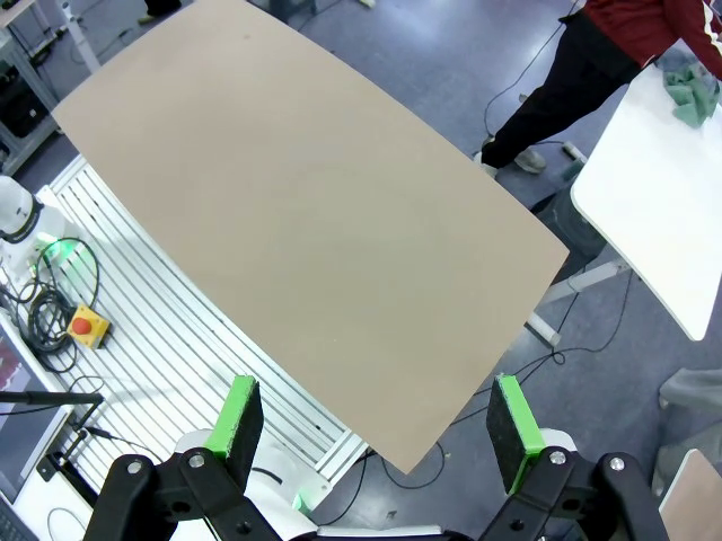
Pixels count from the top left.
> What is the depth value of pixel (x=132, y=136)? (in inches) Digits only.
30.8
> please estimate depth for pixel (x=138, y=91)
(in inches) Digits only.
32.1
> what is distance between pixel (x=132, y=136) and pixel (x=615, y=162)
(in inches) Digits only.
48.5
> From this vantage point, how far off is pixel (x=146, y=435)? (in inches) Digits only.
30.3
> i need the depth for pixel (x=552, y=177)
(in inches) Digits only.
77.7
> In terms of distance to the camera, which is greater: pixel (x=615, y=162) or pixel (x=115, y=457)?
pixel (x=615, y=162)
